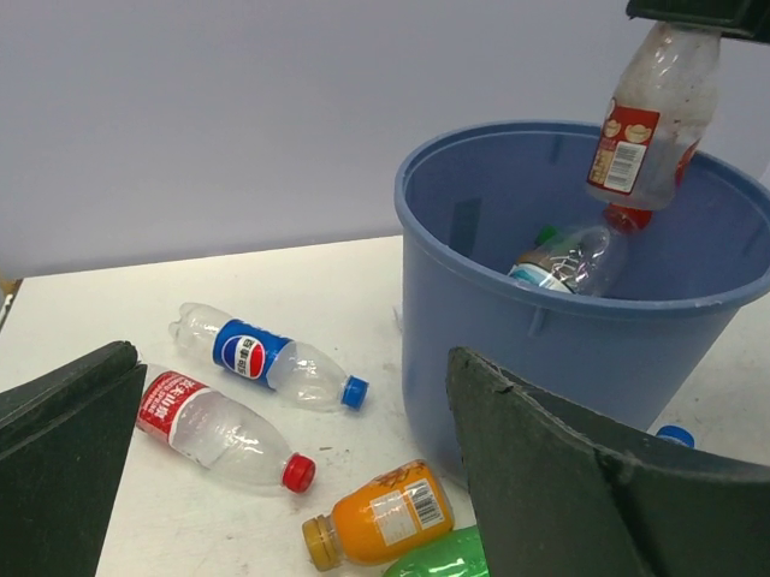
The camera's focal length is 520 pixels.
Q: fingers to the orange juice bottle how far
I need it in inches.
A: 12.2
